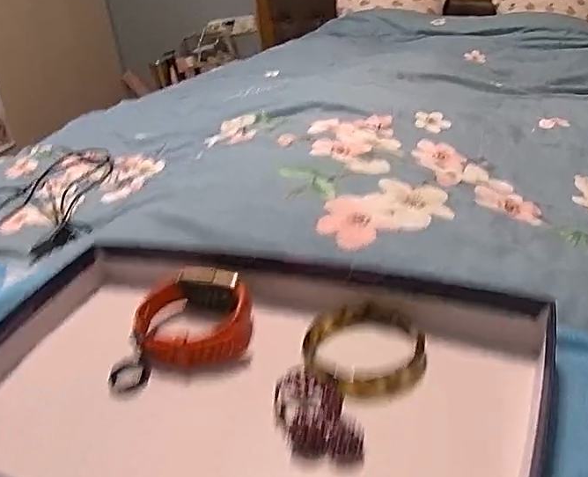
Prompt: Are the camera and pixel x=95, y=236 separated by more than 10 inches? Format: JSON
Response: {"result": true}

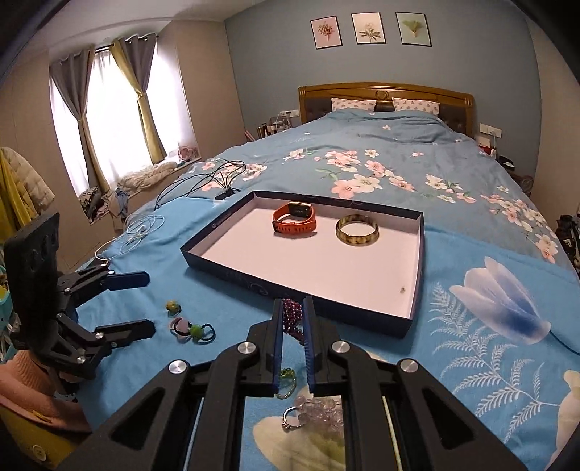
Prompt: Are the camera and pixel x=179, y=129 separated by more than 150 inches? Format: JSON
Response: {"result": false}

